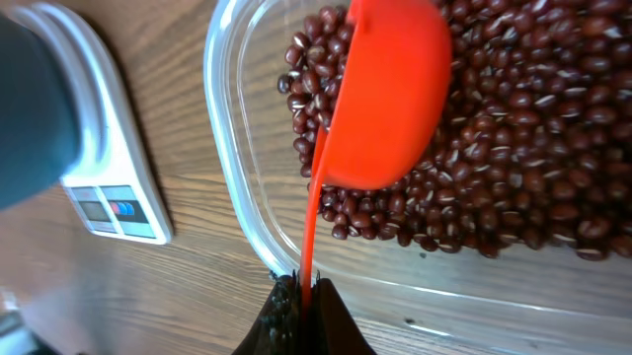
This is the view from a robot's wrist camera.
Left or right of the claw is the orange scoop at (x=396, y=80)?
Right.
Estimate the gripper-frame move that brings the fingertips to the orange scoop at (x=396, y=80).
0.024 metres right, then 0.058 metres up, then 0.026 metres forward.
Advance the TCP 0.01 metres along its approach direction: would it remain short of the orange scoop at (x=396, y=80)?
Yes.
